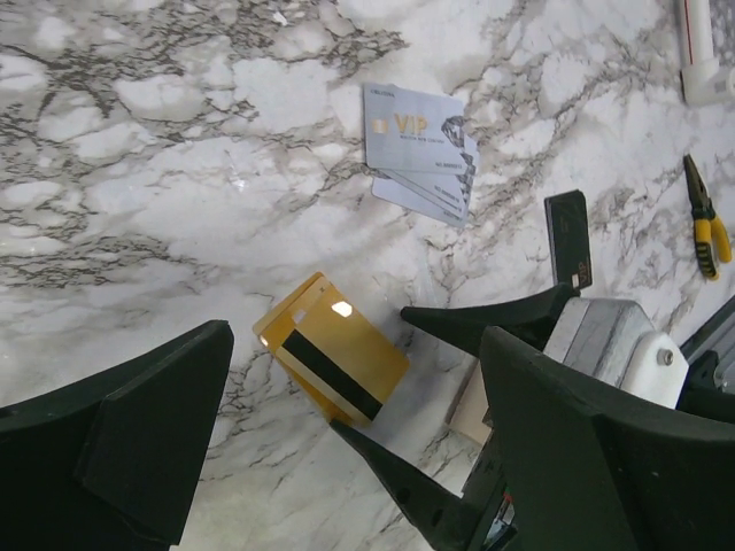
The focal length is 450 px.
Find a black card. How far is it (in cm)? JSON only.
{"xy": [565, 209], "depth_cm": 40.1}
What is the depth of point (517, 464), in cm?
11.0
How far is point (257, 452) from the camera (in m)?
0.26
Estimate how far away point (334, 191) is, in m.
0.28
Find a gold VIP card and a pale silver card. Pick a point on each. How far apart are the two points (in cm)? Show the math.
Gold VIP card: pixel (317, 335), depth ≈ 27.4 cm
Pale silver card: pixel (415, 132), depth ≈ 30.8 cm
Difference across the image ≈ 14.9 cm
Depth difference = 30.8 - 27.4 = 3.4 cm
Distance = sqrt(difference across the image^2 + depth difference^2) = sqrt(14.9^2 + 3.4^2) = 15.3 cm
